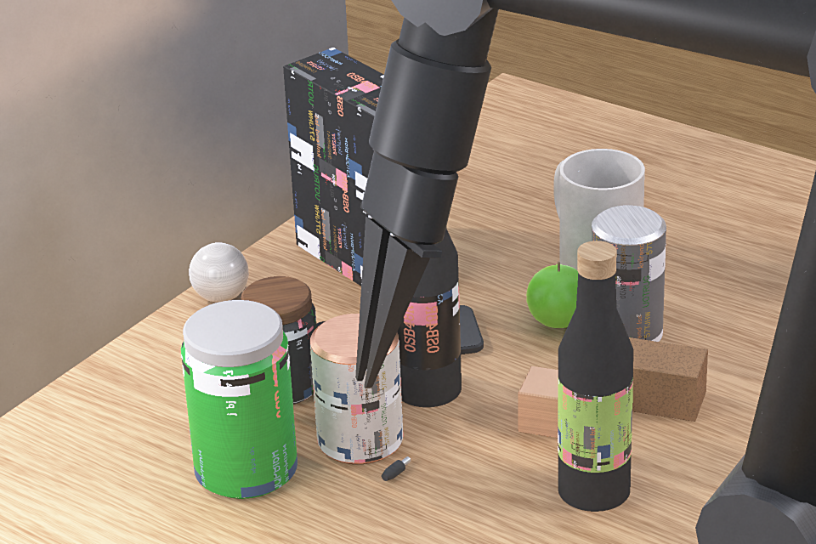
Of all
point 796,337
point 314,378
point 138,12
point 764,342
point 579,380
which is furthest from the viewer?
point 138,12

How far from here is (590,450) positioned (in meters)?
1.698

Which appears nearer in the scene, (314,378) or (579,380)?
(579,380)

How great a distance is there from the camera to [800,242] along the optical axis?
1.280m

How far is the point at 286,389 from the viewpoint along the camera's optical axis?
5.678ft

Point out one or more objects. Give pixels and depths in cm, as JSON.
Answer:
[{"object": "jar", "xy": [239, 399], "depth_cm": 170.2}, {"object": "plug", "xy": [395, 469], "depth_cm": 177.4}]

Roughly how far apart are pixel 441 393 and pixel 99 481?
0.307m

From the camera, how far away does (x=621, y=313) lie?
1897 mm

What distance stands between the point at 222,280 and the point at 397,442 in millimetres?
284

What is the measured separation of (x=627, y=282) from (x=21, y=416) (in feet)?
1.803

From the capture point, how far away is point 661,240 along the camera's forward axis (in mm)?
1873

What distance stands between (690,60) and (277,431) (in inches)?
106.14

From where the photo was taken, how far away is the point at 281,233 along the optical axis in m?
2.129

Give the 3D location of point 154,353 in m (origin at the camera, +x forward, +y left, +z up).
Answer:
(1.953, 0.234, -0.075)

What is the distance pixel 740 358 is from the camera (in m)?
1.911

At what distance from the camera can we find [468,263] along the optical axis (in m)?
2.067

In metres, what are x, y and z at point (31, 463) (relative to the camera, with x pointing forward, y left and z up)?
(1.815, 0.323, -0.164)

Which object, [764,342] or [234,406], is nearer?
[234,406]
